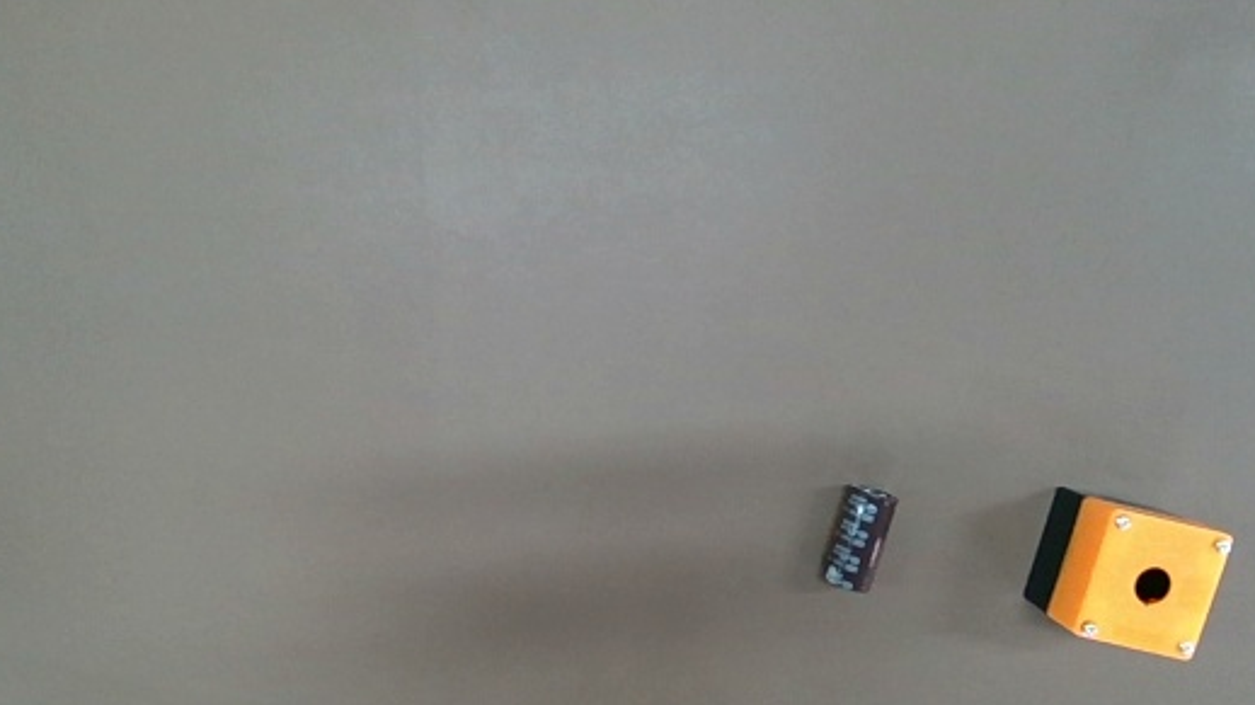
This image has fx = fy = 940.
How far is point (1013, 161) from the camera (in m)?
0.554
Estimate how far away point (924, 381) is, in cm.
57.5
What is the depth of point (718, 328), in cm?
57.3
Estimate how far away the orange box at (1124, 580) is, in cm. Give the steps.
Real span ~ 7.9 cm
Endpoints: (1107, 641), (1146, 508)
Span in the image = sqrt((1146 - 1107)**2 + (641 - 508)**2) = 139 px
Distance = focal length * real span / span in the image = 940 * 7.9 / 139 = 53.4 cm
